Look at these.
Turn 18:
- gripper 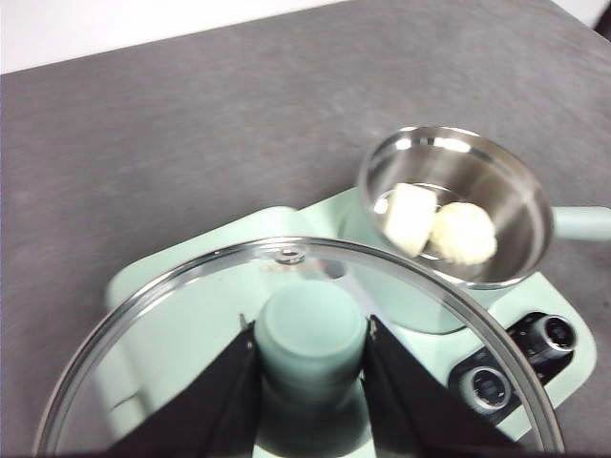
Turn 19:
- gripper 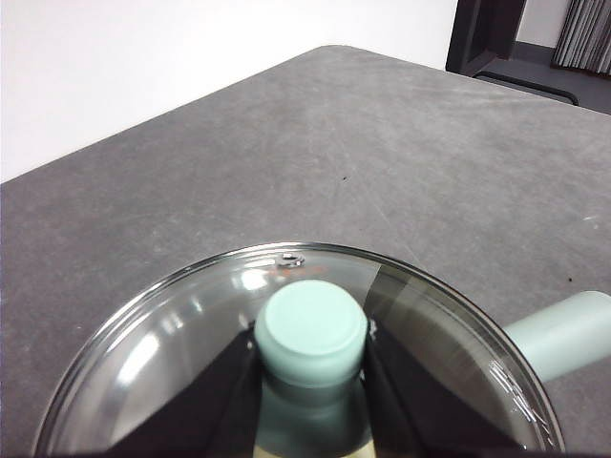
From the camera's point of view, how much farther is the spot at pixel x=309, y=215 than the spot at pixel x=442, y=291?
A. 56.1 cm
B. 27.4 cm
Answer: B.
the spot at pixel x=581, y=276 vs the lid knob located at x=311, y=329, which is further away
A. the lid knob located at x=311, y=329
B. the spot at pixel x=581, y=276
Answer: B.
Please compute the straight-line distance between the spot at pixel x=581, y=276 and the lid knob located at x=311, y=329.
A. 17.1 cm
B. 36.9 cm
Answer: B.
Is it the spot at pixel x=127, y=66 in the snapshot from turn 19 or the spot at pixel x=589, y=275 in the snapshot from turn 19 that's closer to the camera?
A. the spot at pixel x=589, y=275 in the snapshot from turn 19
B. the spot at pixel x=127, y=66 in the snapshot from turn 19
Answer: A.
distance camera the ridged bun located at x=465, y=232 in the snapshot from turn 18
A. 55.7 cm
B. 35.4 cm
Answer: B.
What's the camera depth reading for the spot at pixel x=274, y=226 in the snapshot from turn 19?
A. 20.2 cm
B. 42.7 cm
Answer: B.
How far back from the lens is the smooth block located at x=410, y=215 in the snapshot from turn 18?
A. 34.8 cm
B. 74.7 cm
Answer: A.
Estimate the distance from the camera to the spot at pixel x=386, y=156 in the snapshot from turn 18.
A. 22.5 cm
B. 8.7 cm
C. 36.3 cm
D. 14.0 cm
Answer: C.
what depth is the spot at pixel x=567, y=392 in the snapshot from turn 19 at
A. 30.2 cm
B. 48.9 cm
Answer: A.
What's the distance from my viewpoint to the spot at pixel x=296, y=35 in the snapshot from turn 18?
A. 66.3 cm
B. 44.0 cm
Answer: A.
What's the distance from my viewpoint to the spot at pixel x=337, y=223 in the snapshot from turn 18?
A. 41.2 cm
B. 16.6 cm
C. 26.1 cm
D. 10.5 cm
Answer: A.
